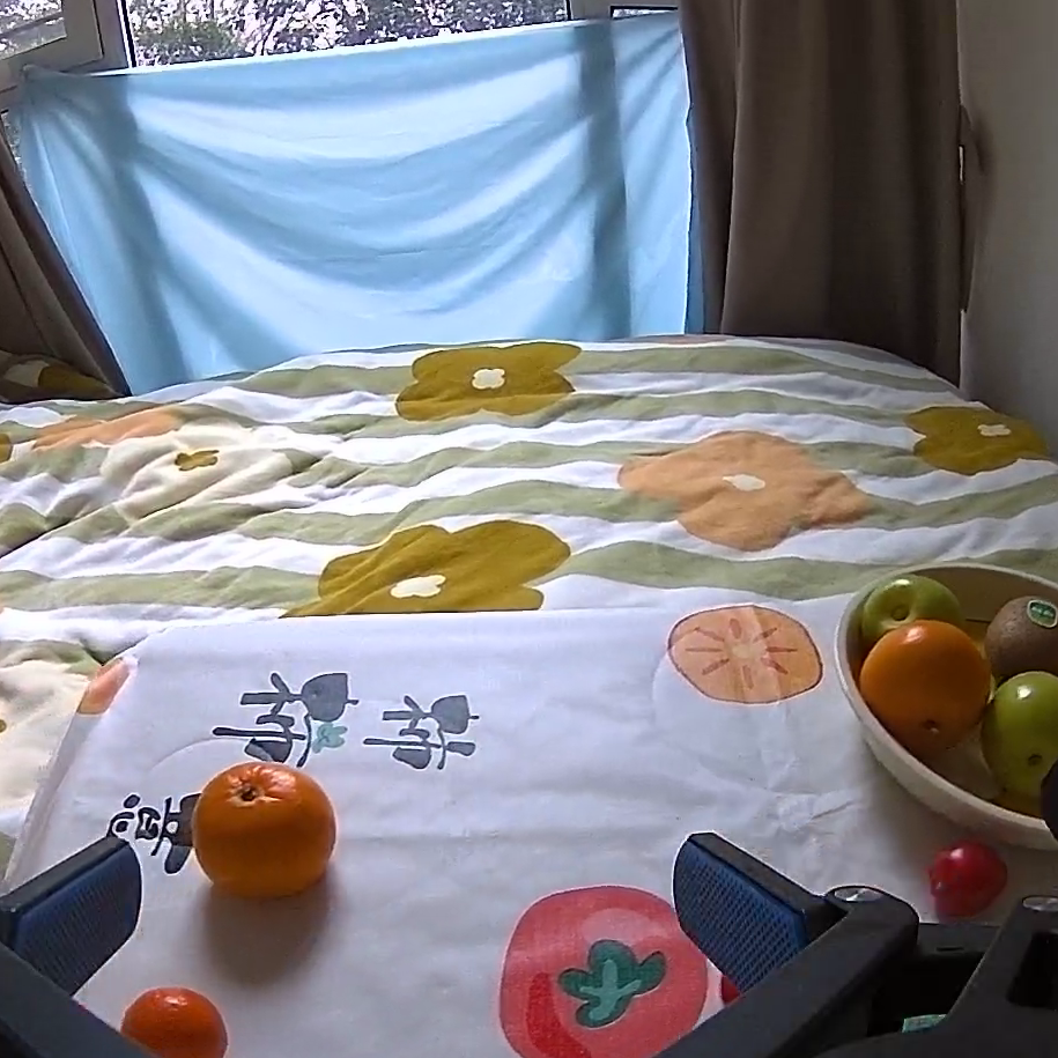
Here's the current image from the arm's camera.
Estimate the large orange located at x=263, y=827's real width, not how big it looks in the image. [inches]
2.2
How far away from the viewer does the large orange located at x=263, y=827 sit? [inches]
12.7
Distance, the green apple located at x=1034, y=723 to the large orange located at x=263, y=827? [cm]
32.1
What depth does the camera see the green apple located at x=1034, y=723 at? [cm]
29.0
